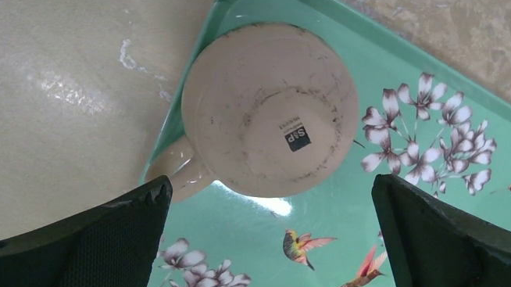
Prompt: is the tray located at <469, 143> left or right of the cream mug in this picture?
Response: right

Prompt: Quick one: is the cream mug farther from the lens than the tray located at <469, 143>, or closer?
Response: closer

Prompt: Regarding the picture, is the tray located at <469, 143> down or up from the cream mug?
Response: down

